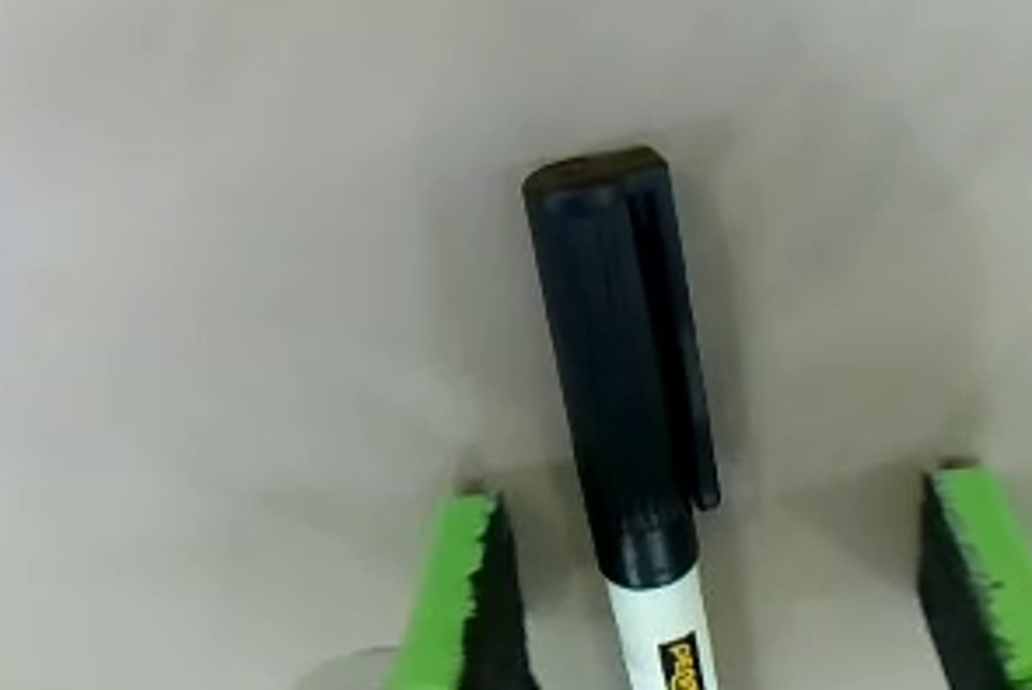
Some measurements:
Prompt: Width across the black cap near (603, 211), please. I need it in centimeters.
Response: Approximately 1.5 cm

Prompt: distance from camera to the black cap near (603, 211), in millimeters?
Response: Approximately 134 mm

